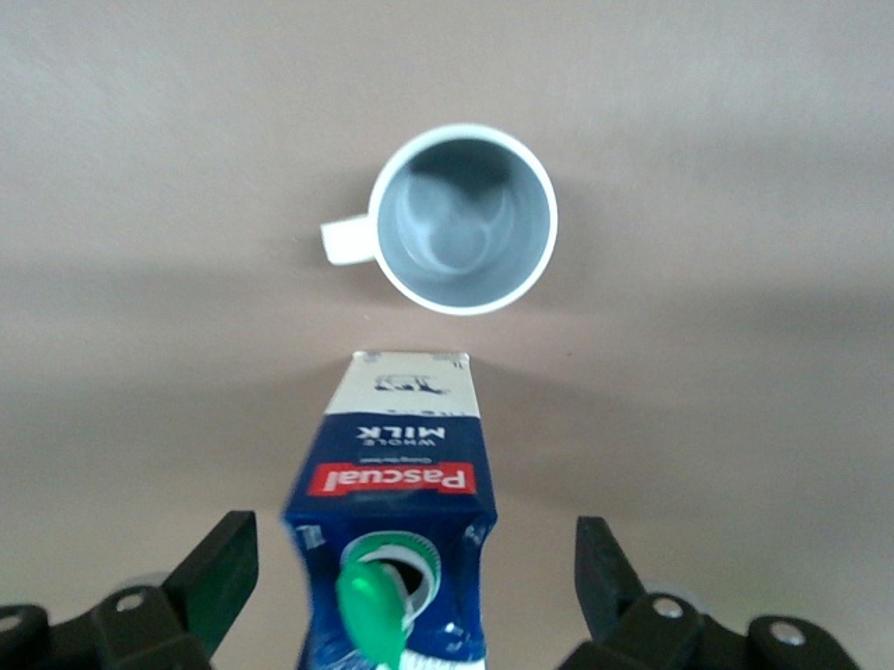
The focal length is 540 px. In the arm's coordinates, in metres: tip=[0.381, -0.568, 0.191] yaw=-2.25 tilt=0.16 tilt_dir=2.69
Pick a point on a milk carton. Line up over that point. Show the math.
Milk carton: pixel (389, 515)
Where the gripper would land: (417, 545)
Gap right in the image ≈ -0.008 m
Gap up in the image ≈ 0.009 m
Image right, in the arm's axes = (cos(yaw), sin(yaw)) = (cos(-2.25), sin(-2.25)) = (-0.628, -0.778)
Image up, in the arm's axes = (-sin(yaw), cos(yaw)) = (0.778, -0.628)
Move = gap right × image right + gap up × image up = -0.008 × (-0.628, -0.778) + 0.009 × (0.778, -0.628) = (0.012, 0.001) m
Target = tip + move = (0.381, -0.568) + (0.012, 0.001) = (0.393, -0.567) m
Distance to move = √(0.012² + 0.001²) = 0.012 m
Lined up to begin with (within 0.02 m)? 0.012 < 0.02, so yes
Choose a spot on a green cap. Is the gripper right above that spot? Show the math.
Green cap: pixel (377, 607)
Where the gripper would land: (417, 545)
Gap right in the image ≈ -0.011 m
Gap up in the image ≈ -0.012 m
Image right, in the arm's axes = (cos(yaw), sin(yaw)) = (cos(-2.25), sin(-2.25)) = (-0.628, -0.778)
Image up, in the arm's axes = (-sin(yaw), cos(yaw)) = (0.778, -0.628)
Move = gap right × image right + gap up × image up = -0.011 × (-0.628, -0.778) + (-0.012) × (0.778, -0.628) = (-0.002, 0.016) m
Target = tip + move = (0.381, -0.568) + (-0.002, 0.016) = (0.379, -0.552) m
Distance to move = √((-0.002)² + 0.016²) = 0.016 m
Lined up (within 0.02 m)? 0.016 < 0.02, so yes
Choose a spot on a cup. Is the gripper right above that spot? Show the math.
Cup: pixel (457, 226)
Where the gripper would land: (417, 545)
Gap right in the image ≈ 0.023 m
Gap up in the image ≈ 0.088 m
Image right, in the arm's axes = (cos(yaw), sin(yaw)) = (cos(-2.25), sin(-2.25)) = (-0.628, -0.778)
Image up, in the arm's axes = (-sin(yaw), cos(yaw)) = (0.778, -0.628)
Move = gap right × image right + gap up × image up = 0.023 × (-0.628, -0.778) + 0.088 × (0.778, -0.628) = (0.054, -0.073) m
Target = tip + move = (0.381, -0.568) + (0.054, -0.073) = (0.435, -0.641) m
Distance to move = √(0.054² + (-0.073)²) = 0.091 m
Lined up (within 0.02 m)? 0.091 ≥ 0.02, so no
